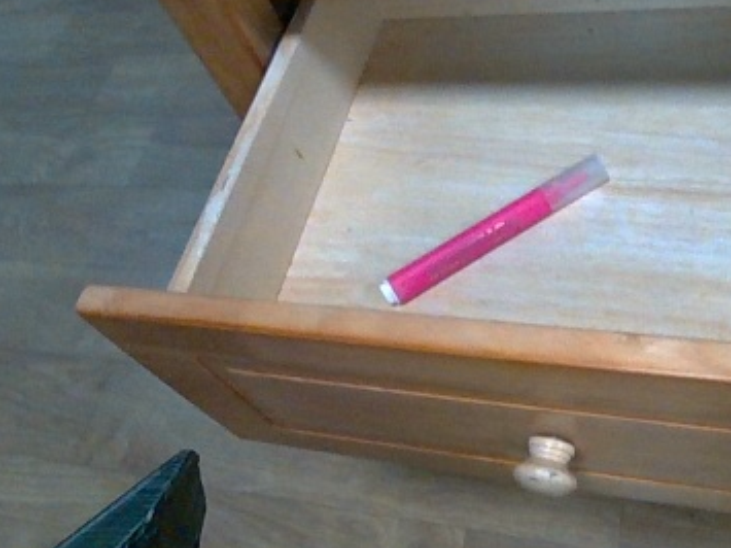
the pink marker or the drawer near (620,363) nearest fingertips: the drawer
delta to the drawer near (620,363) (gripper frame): right 4.3 centimetres, down 7.8 centimetres and forward 13.4 centimetres
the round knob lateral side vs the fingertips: right
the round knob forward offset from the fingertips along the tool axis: 16.2 centimetres
